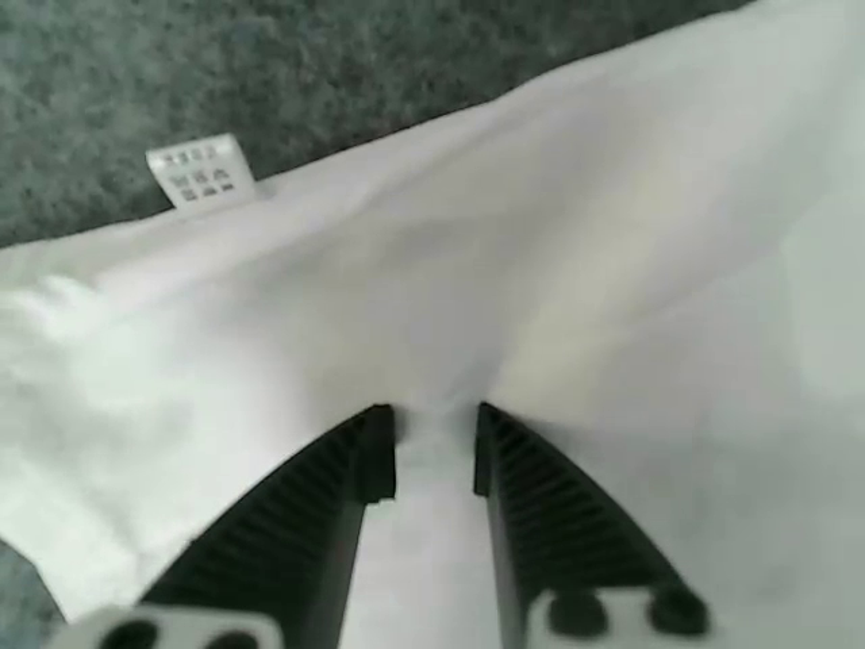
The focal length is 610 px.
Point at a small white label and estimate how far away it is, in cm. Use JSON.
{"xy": [181, 165], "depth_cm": 10.8}
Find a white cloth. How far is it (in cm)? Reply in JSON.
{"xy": [611, 250], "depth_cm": 12.2}
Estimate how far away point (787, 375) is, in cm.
12.8
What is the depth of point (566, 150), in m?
0.118
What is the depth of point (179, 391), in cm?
12.9
